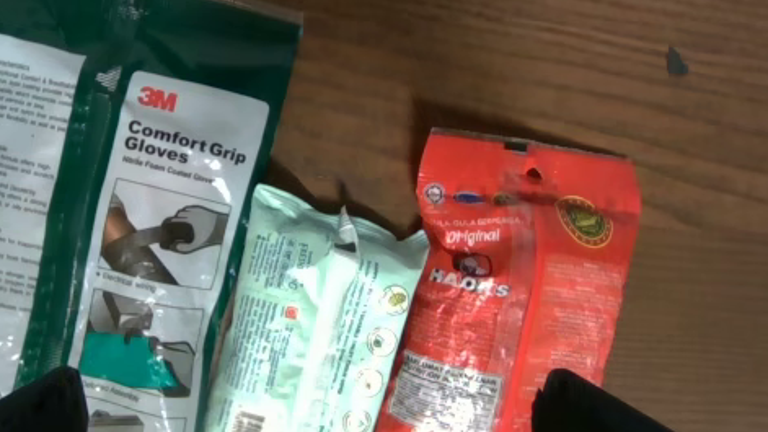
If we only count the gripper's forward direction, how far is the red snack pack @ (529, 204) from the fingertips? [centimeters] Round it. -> 14 centimeters.
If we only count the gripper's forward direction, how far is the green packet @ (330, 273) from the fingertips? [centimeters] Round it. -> 12 centimeters.
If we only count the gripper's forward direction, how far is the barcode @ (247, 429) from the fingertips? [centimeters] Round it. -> 9 centimeters.
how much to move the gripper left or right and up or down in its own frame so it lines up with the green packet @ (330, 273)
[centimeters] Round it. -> Move 1 centimeter right and 5 centimeters down.
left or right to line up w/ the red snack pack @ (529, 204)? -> Right.
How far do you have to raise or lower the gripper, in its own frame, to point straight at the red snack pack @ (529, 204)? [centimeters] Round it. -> Shift 3 centimeters down.
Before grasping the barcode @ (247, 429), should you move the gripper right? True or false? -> False.
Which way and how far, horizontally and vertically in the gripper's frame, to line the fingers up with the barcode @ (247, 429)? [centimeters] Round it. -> It's 3 centimeters left and 11 centimeters down.
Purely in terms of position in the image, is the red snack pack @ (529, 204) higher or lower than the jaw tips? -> The red snack pack @ (529, 204) is higher in the image.
